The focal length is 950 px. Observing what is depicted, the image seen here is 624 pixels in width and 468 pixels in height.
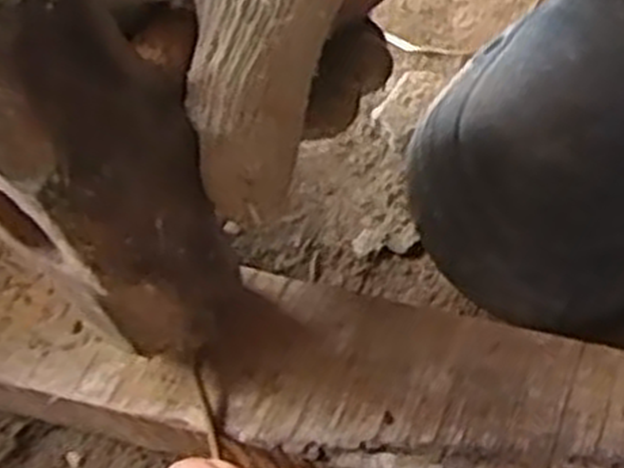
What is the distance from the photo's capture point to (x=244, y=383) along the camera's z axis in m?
0.29

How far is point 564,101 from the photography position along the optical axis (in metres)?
0.32

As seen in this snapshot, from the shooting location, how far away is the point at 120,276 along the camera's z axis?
0.827 ft

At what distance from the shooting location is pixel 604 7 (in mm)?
342

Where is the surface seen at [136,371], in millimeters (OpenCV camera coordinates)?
(-48, 41, 303)

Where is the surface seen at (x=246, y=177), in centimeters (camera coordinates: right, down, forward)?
(-1.4, -1.4, 25.2)

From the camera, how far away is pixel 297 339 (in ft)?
0.98

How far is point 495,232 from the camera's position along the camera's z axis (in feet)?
0.99

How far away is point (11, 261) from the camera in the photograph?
1.109 feet

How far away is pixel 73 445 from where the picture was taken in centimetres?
33.8

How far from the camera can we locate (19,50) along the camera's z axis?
0.21 m

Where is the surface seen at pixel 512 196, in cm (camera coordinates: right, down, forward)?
(6.6, -1.3, 30.9)

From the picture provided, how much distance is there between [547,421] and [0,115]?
15.5 cm

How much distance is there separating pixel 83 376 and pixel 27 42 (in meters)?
0.13
